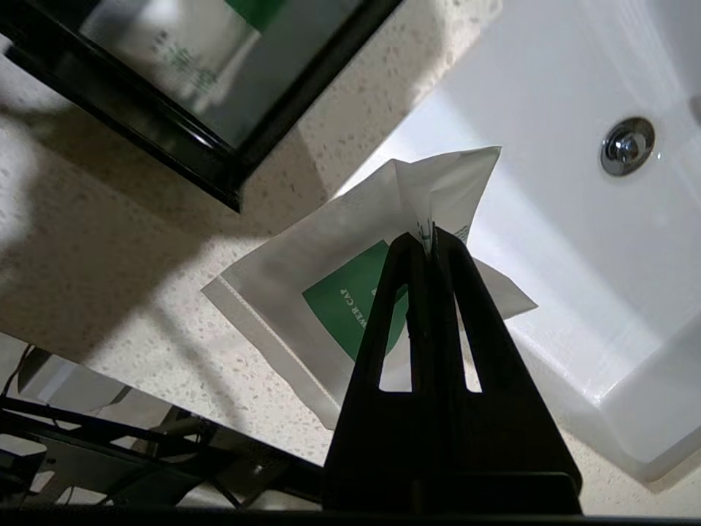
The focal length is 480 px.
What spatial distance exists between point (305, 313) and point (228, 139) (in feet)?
0.325

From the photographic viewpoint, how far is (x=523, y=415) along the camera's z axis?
3.05 inches

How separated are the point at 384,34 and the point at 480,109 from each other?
7.98 inches

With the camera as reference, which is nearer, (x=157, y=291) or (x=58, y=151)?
(x=58, y=151)

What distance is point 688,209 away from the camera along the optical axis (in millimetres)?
502

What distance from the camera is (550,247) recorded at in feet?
1.575

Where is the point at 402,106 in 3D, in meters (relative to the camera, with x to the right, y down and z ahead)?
(0.027, -0.079, 0.241)

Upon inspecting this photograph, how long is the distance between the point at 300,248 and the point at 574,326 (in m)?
0.459

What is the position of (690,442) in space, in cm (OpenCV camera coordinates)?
(36.2, 19.1, 47.6)

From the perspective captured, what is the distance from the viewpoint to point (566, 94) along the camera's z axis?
416 millimetres

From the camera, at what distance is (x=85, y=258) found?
0.786 ft

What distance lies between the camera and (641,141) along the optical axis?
1.495ft

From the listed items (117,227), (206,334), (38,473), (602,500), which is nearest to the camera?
(117,227)

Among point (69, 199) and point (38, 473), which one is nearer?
point (69, 199)

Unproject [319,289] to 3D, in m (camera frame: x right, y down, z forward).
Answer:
(-0.009, 0.008, 0.145)

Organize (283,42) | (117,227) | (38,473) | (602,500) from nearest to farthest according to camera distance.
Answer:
(283,42), (117,227), (38,473), (602,500)

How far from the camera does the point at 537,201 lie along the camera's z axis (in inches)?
18.12

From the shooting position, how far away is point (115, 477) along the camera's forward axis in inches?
16.25

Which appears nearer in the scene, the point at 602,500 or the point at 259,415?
the point at 259,415

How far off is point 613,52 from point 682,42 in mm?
52

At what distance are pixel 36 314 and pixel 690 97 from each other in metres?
0.539

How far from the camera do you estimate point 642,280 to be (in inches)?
20.71

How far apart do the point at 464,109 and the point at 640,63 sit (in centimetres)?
17.4
